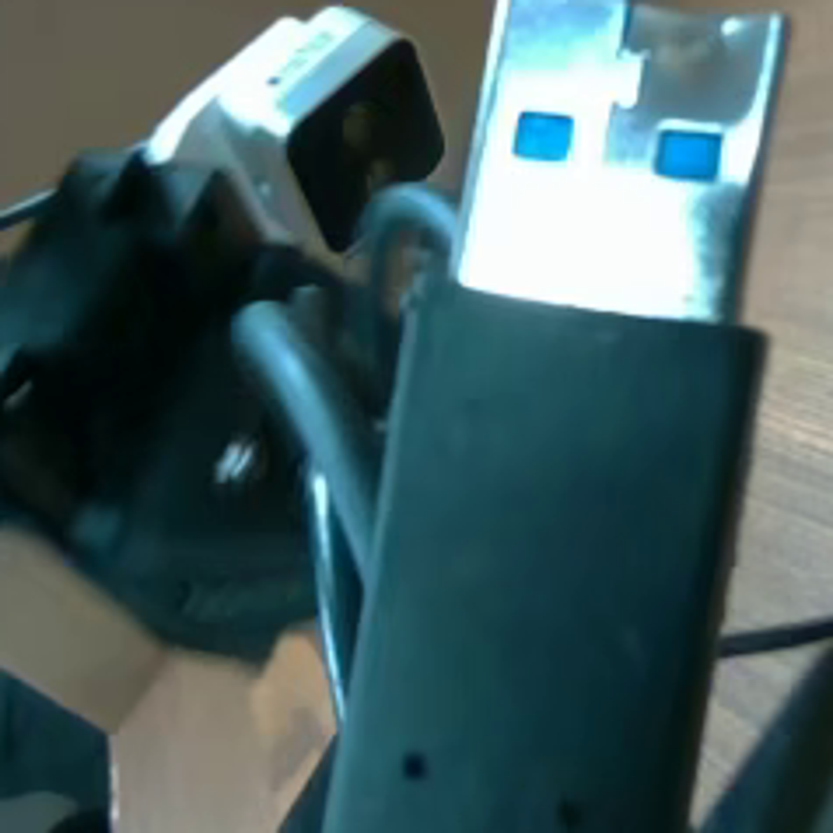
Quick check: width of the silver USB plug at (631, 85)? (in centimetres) 2.1
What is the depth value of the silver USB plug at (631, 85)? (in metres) 0.086
